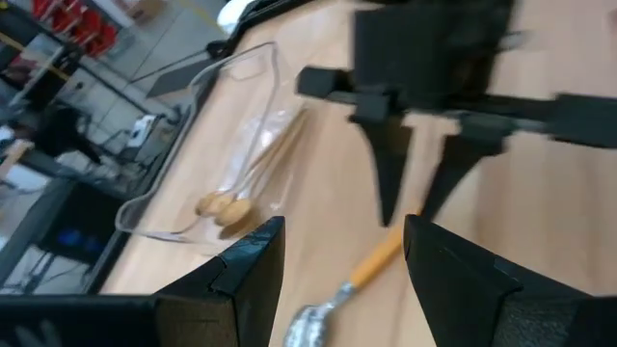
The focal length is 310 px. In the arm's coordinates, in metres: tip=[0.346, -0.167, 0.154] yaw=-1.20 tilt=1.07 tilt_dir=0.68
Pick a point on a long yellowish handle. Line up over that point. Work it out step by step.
Long yellowish handle: at (373, 264)
Where the gripper would land: (439, 322)
Offset right in the picture ≈ -0.042 m
Offset up in the picture ≈ 0.051 m
Picture right, in the arm's axes = (cos(yaw), sin(yaw)) = (cos(-1.20), sin(-1.20)) = (0.362, -0.932)
Picture up, in the arm's axes = (-sin(yaw), cos(yaw)) = (0.932, 0.362)
Move = offset right * picture right + offset up * picture up = -0.042 * (0.362, -0.932) + 0.051 * (0.932, 0.362) = (0.032, 0.058) m
Target = tip + move = (0.346, -0.167) + (0.032, 0.058) = (0.378, -0.109) m
Length of the move = sqrt(0.032^2 + 0.058^2) = 0.066 m
Lined up before the move (within 0.02 m)? 0.066 >= 0.02, so no
